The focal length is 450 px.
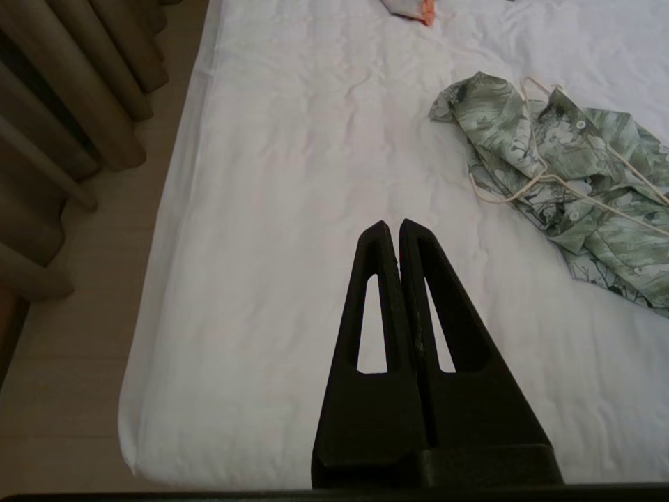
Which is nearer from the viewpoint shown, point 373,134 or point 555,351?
point 555,351

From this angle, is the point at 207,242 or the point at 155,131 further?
the point at 155,131

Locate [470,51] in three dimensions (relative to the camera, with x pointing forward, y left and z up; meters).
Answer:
(0.802, -0.245, 0.358)

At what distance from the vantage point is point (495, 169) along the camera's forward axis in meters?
0.650

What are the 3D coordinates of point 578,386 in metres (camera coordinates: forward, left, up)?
(0.523, -0.292, -0.163)

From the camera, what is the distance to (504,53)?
31.09 inches

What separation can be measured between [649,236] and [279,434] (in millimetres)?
532

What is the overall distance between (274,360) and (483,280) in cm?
29.6

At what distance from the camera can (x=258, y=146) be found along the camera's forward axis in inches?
29.20

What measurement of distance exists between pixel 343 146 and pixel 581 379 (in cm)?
47.4

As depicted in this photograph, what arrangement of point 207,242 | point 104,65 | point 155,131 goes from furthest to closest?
point 155,131
point 104,65
point 207,242

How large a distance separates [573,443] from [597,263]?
23.0cm

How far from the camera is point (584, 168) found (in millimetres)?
599

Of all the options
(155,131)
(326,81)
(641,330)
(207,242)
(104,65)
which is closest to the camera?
(641,330)

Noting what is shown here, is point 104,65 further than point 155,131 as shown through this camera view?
No

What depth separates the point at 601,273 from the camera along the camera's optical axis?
1.879ft

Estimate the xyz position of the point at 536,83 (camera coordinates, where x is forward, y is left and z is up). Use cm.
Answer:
(74.9, -34.1, 28.4)

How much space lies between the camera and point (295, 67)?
819 millimetres

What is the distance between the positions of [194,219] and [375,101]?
14.03 inches

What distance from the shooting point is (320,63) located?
2.689ft

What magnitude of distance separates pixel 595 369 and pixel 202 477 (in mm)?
491

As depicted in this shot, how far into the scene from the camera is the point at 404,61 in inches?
31.65

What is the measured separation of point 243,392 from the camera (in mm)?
566
